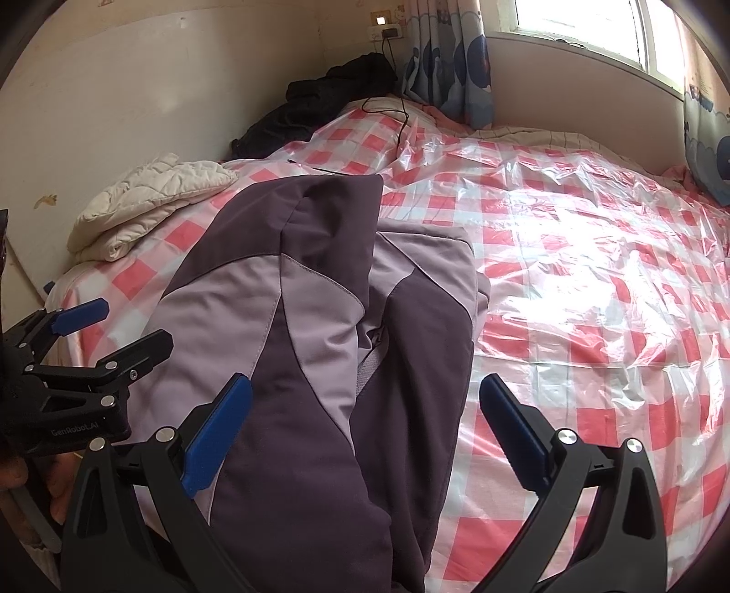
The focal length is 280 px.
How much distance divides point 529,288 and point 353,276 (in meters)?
0.28

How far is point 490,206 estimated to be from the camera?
1.659 ft

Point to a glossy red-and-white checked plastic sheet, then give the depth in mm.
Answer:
(593, 274), 327 mm

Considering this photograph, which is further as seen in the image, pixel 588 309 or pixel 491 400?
pixel 588 309

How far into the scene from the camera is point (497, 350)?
27.7 centimetres

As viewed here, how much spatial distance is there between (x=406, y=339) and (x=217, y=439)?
13.0 cm

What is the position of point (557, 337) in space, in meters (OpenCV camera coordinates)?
(0.229, 0.048, 0.273)

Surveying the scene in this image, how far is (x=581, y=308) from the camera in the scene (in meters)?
0.29

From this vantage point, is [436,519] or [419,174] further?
[419,174]

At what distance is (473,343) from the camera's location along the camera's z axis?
0.18 meters

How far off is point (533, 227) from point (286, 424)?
0.50 m

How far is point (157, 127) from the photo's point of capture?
49.2 centimetres

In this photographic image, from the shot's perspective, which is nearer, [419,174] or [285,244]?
[285,244]

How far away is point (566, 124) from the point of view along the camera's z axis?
69.0 centimetres

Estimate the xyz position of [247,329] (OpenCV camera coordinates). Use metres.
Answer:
(-0.069, 0.019, 0.155)

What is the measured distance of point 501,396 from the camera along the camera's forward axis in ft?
0.29

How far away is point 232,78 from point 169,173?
21.73 inches

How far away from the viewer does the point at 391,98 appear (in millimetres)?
770
